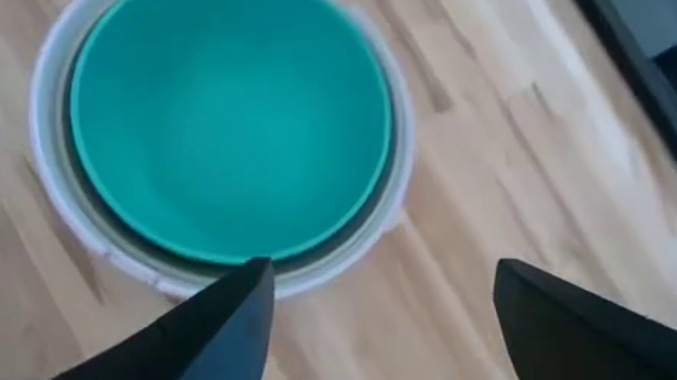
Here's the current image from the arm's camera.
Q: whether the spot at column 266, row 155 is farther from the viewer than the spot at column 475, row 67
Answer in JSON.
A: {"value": false}
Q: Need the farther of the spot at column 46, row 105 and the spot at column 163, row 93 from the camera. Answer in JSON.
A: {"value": "spot at column 163, row 93"}
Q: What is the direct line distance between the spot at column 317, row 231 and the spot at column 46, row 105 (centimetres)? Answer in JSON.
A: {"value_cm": 13.2}
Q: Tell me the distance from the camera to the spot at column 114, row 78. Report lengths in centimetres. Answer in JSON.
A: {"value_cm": 23.5}
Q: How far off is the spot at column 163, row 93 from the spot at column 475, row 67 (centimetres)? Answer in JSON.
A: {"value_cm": 26.4}
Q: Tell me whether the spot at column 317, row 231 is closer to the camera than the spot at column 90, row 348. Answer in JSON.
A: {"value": true}
